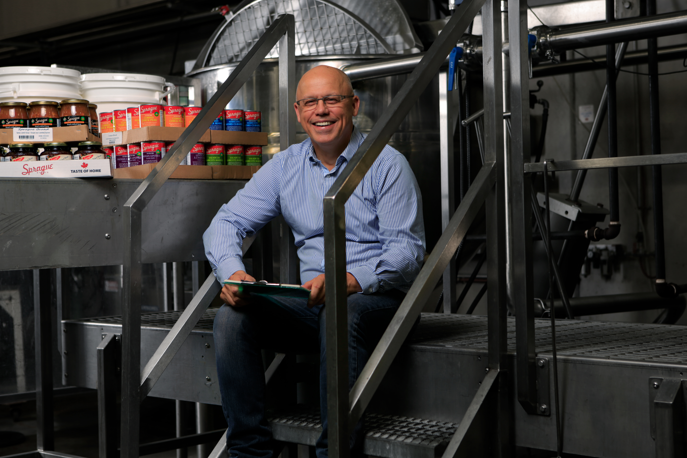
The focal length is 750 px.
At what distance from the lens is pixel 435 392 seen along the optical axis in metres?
1.83

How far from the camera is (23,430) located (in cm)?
455

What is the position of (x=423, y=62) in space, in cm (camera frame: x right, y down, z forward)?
(17, -35, 158)

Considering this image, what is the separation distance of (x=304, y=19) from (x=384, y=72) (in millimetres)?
766

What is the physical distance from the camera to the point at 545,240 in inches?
88.1

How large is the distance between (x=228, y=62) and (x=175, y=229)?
151 centimetres

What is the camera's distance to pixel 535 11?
3.43 meters

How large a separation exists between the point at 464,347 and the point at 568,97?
271 cm

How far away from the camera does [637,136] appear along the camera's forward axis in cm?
390

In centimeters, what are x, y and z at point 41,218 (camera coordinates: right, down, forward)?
(-77, -3, 193)

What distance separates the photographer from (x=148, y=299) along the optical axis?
4.33 m

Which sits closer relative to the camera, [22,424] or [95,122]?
[95,122]

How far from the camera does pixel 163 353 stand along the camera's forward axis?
77.2 inches

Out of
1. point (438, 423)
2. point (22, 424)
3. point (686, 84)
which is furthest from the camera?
point (22, 424)

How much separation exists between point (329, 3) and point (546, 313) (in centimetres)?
166

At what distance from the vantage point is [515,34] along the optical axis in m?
1.69

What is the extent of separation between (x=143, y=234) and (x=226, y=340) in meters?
0.43

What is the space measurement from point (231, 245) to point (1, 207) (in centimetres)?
58

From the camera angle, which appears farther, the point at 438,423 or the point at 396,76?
the point at 396,76

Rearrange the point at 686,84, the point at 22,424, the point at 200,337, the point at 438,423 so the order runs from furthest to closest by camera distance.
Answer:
the point at 22,424 → the point at 686,84 → the point at 200,337 → the point at 438,423

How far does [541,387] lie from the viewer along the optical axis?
171 centimetres

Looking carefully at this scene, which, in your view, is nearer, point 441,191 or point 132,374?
point 132,374

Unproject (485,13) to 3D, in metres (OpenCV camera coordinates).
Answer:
(0.33, -0.50, 1.74)
